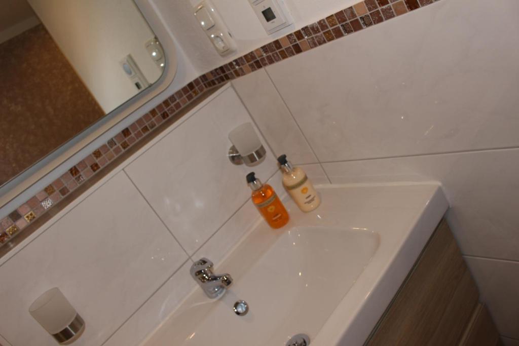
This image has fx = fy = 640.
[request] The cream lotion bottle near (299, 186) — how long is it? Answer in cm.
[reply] 18 centimetres
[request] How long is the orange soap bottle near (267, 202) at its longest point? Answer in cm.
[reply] 18 centimetres
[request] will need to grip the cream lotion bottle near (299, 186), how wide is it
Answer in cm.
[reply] 7 centimetres
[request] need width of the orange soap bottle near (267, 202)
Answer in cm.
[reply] 7 centimetres
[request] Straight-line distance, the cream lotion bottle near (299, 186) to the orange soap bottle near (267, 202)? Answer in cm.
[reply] 10 centimetres
